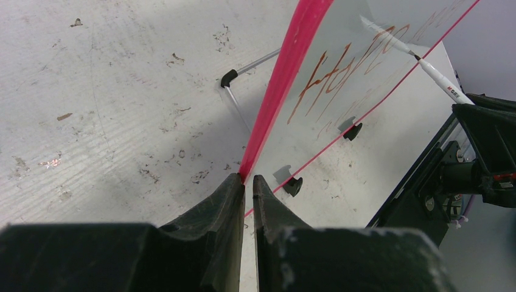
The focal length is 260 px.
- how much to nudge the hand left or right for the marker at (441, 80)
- right by 19.6 cm
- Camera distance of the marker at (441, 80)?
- ~27.2 cm
